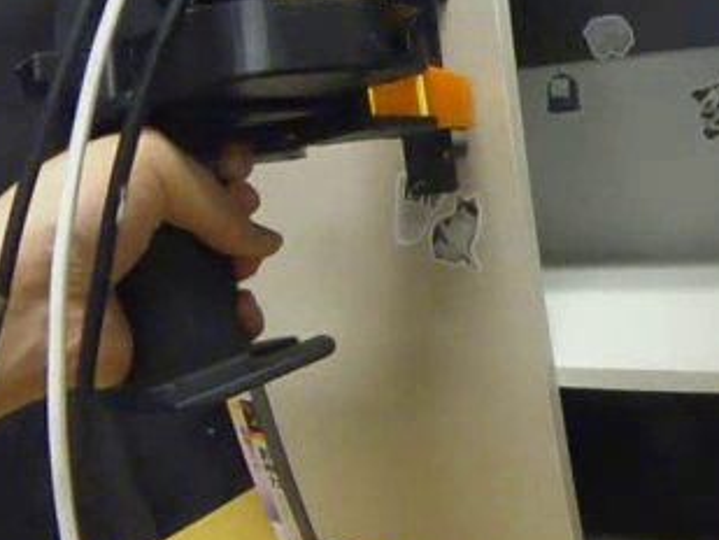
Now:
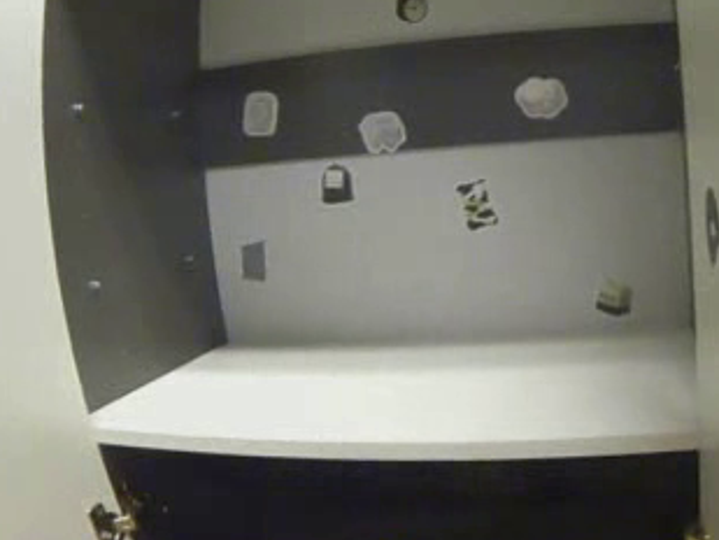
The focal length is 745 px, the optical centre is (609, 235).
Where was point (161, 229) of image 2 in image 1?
hidden
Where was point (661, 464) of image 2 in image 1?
out of view
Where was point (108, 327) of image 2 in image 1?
hidden
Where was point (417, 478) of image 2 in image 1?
[644, 410]
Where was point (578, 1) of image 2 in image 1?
out of view
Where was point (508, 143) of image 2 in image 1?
out of view
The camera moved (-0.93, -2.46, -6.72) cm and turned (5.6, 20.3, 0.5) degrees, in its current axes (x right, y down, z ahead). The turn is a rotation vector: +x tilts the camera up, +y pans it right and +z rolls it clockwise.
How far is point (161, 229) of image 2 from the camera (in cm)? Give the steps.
In image 1: hidden, so can't triangulate
Estimated depth ≈ 62.5 cm
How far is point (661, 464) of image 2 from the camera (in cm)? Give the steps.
In image 1: out of view, so can't triangulate
Estimated depth ≈ 73.1 cm
